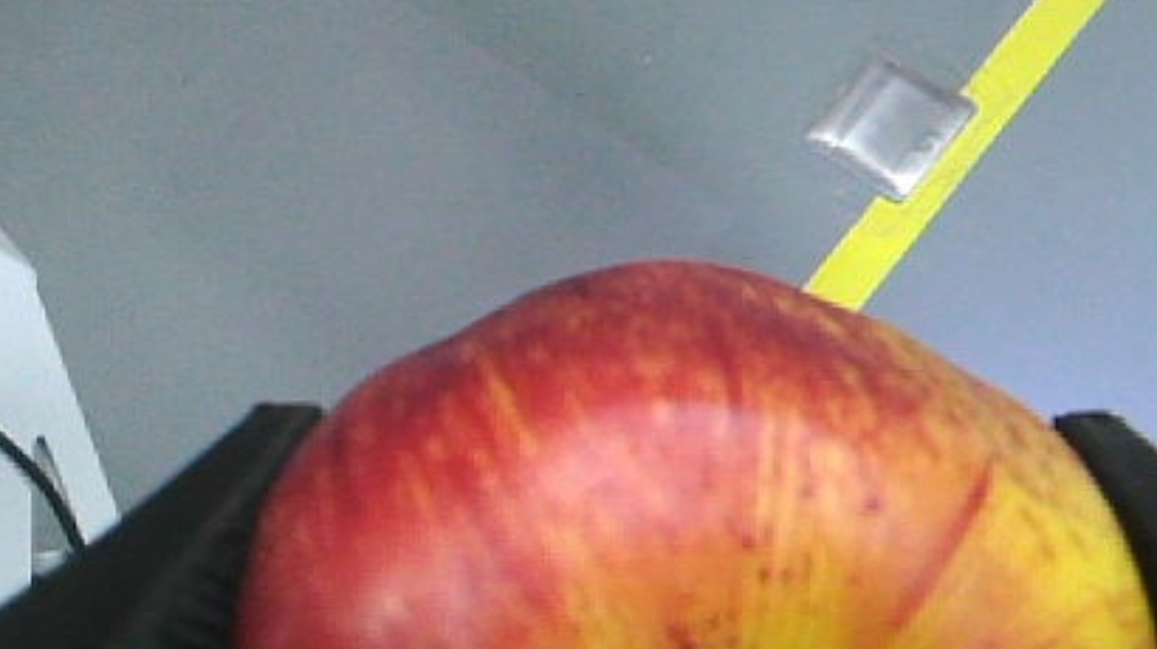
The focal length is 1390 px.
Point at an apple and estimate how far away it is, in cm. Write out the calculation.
Location: (670, 579)
Opposite edges: (246, 572), (1135, 572)
Size in the image = 1135 − 246 = 889 px
Actual size ≈ 6.2 cm
Distance = focal length × actual size ÷ size in the image = 1390 × 6.2 ÷ 889 = 9.7 cm
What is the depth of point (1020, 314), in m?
1.144
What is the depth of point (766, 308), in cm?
10.7
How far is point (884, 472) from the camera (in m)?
0.095
